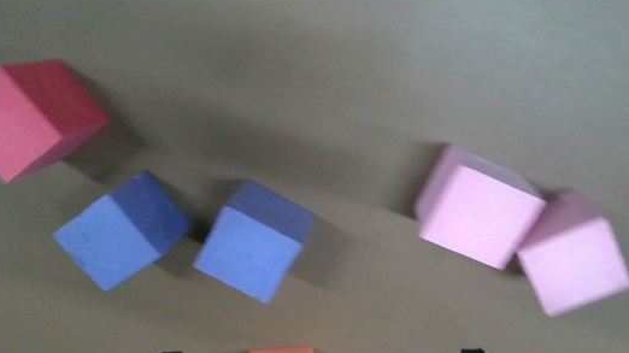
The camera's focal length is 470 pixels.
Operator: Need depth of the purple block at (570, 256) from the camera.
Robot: 12.7 inches
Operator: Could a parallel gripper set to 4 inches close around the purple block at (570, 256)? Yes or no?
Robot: Yes
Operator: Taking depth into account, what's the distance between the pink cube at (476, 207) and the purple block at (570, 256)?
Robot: 3.0 inches
